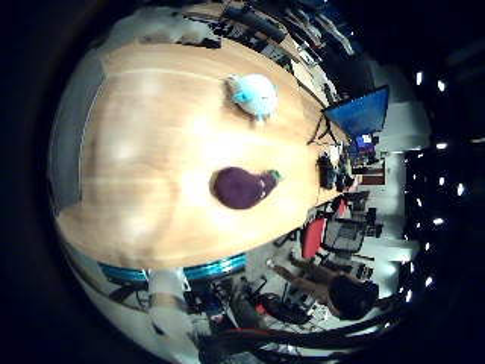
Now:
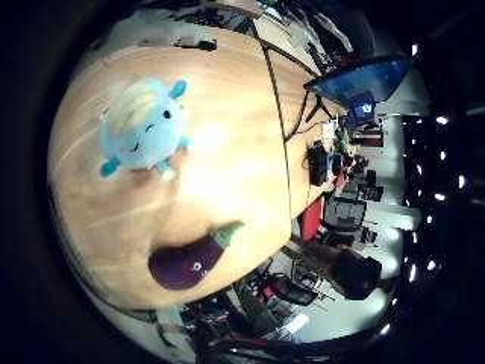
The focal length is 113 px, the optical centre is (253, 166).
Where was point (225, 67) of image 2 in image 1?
[282, 89]
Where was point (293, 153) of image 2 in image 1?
[309, 156]
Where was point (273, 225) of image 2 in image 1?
[297, 196]
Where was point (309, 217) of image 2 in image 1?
[312, 233]
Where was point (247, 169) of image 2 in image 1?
[288, 145]
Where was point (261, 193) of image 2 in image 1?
[293, 165]
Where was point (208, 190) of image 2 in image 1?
[269, 146]
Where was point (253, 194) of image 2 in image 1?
[290, 163]
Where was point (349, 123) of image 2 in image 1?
[351, 153]
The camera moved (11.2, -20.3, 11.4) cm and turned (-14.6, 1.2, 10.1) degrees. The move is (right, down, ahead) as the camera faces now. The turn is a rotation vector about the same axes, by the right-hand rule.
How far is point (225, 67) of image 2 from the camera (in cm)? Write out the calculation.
Match in image 1: (282, 89)
Lens distortion: too large to triangulate
Estimated depth ≈ 20.2 cm
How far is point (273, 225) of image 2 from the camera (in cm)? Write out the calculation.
Match in image 1: (297, 196)
Lens distortion: small
Corrected for the turn = (297, 196) rotated by (14.6, -1.2, -10.1) degrees = (295, 159)
Disparity in y = 159 - 225 = -66 px
Pixels from centre = 159 - 166 = -7 px
Depth = (focal length × move down - pixels from centre × move ahead) / disparity = (113 × (-20.3) - (-7) × 11.4) / (-66) = (-2293.9 - (-79.8)) / (-66) = -2214.1 / (-66) = 33.5 cm
